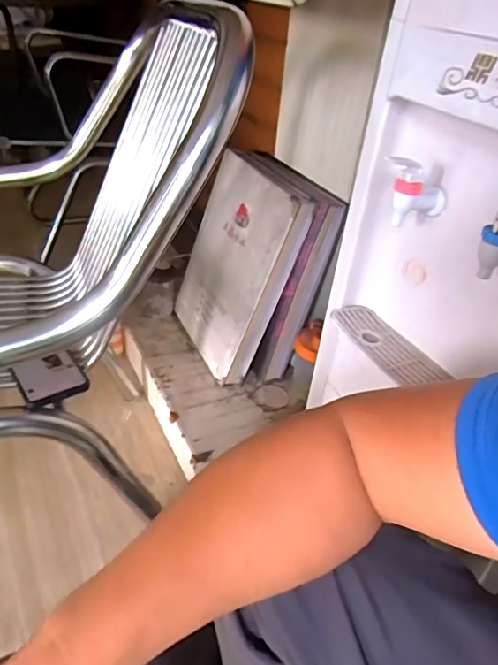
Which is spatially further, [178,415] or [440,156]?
[178,415]

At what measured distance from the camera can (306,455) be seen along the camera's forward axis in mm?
340

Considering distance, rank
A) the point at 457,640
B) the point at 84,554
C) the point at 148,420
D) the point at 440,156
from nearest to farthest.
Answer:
the point at 457,640, the point at 440,156, the point at 84,554, the point at 148,420

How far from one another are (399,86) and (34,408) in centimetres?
53.2

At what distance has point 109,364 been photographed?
110.2cm

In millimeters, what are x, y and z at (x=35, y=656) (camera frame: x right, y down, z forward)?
(-112, 169, 269)

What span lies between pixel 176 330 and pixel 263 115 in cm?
62.0

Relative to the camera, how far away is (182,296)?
4.171 feet

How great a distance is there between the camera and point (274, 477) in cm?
33.6

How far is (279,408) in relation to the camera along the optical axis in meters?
1.081

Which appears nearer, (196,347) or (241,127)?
(196,347)

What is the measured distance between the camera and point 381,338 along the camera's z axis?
2.008 ft

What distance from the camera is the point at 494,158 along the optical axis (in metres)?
0.424

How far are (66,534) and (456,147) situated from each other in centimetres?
85.9

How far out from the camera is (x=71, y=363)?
66.0 centimetres

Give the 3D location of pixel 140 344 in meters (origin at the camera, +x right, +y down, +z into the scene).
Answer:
(-0.255, 0.027, 1.191)

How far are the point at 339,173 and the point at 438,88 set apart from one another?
1.644ft

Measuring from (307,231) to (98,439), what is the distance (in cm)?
51.4

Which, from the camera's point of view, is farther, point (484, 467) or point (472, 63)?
point (472, 63)

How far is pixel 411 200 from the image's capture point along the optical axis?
487mm

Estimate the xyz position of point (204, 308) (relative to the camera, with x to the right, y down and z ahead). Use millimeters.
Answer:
(-103, -57, 1167)

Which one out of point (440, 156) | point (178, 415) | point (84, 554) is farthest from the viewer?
point (178, 415)

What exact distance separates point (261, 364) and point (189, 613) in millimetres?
818
